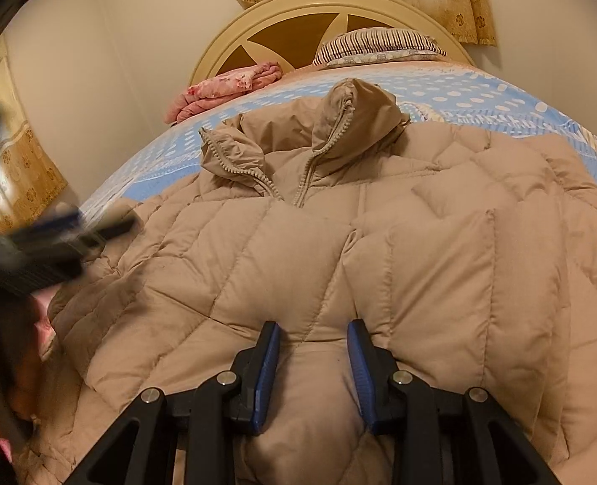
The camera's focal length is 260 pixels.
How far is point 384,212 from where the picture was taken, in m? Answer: 0.127
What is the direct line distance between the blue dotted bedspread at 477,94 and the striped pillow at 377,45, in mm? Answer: 790
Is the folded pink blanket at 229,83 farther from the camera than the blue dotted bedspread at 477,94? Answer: yes
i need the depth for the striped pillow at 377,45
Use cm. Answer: 87.2
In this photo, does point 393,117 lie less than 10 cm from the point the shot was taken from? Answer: no
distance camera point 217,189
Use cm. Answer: 23.9
